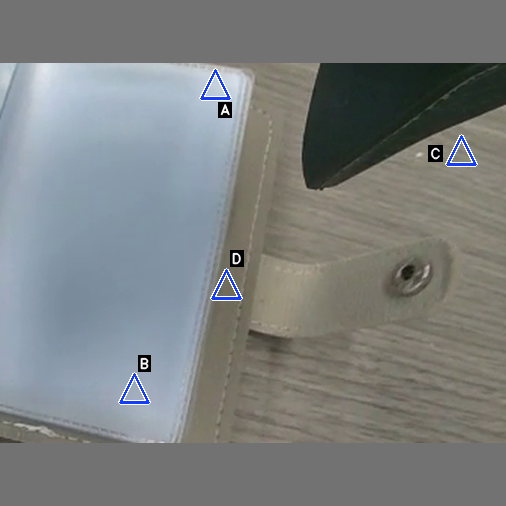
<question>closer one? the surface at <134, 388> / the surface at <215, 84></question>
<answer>The surface at <134, 388>.</answer>
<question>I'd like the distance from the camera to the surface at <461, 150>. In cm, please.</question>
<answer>About 22 cm.</answer>
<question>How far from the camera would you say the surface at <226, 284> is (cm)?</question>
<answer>About 17 cm.</answer>
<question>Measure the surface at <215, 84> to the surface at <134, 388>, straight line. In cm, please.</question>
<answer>About 8 cm.</answer>
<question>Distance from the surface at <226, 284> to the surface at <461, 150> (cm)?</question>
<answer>About 10 cm.</answer>
